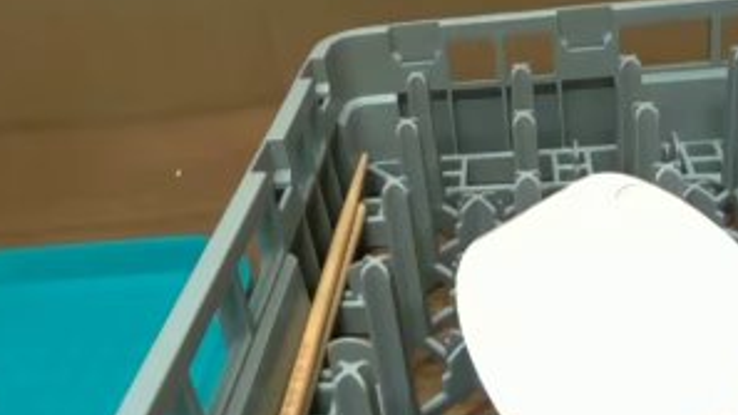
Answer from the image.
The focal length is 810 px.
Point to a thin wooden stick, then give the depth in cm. (x=314, y=346), 34.0 cm
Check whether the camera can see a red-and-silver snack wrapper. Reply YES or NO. NO
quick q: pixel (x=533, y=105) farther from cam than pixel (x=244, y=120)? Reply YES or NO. NO
